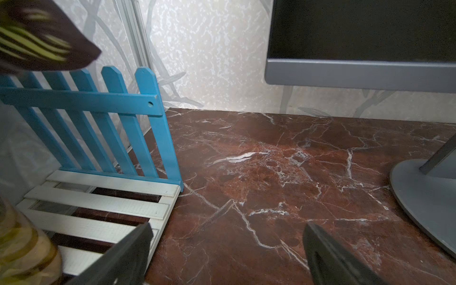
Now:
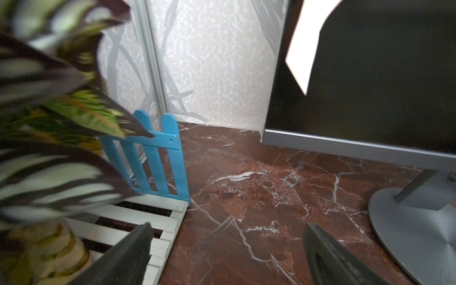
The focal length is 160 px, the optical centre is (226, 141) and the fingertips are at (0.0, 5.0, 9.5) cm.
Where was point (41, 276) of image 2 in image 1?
out of view
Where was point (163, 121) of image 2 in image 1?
[139, 80]
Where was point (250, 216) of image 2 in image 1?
[253, 199]
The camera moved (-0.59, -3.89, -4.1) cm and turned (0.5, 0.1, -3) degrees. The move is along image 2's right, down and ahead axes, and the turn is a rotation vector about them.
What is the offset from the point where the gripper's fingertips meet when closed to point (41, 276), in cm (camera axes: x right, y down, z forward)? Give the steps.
In image 1: out of view, so can't triangulate
Estimated depth: about 16.4 cm
Right of the camera: about -19.1 cm
Down from the camera: about 13.0 cm
From the fingertips = (right, down, depth) - fingertips = (-19.1, 13.0, 16.4) - (0.0, 5.0, 9.5) = (-19.1, 8.0, 6.9) cm
If I closed now, would that point be between the fingertips? no
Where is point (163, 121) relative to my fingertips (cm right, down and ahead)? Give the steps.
In image 1: (139, 80)
Lens distortion: small
With the camera's turn undone = (139, 80) rotated by (-0.5, -0.1, 3) degrees = (142, 77)
Disparity in y = 77 - 121 = -44 px
Pixels from centre = 77 - 141 = -64 px
Depth = (focal length * move down - pixels from centre * move ahead) / disparity = (160 * (-3.89) - (-64) * (-4.1)) / (-44) = (-622.4 - 262.4) / (-44) = -884.8 / (-44) = 20.1 cm
Right of the camera: about -8.0 cm
Down from the camera: about -2.3 cm
From the fingertips = (right, down, depth) - fingertips = (-8.0, -2.3, 20.1) - (0.0, 5.0, 9.5) = (-8.0, -7.3, 10.6) cm
If I closed now, would that point be between the fingertips? no
